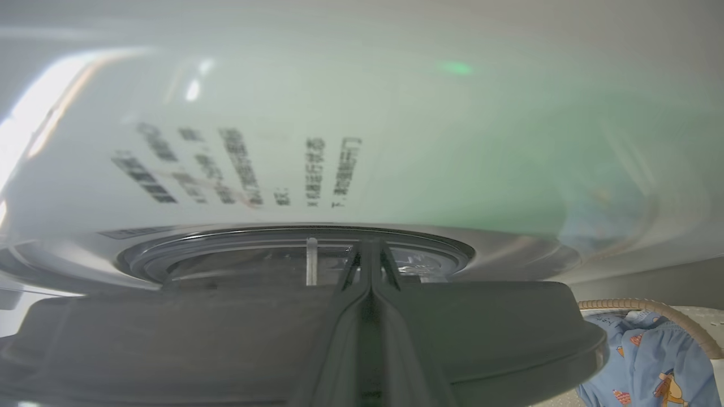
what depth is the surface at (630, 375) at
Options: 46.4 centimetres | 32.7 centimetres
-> 32.7 centimetres
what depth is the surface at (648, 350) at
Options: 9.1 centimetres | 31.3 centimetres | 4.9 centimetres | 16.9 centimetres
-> 31.3 centimetres
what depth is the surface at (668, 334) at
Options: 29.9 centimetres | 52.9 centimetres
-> 29.9 centimetres
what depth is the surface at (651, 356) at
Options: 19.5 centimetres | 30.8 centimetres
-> 30.8 centimetres
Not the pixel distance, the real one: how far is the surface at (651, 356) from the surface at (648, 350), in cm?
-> 0.8 centimetres
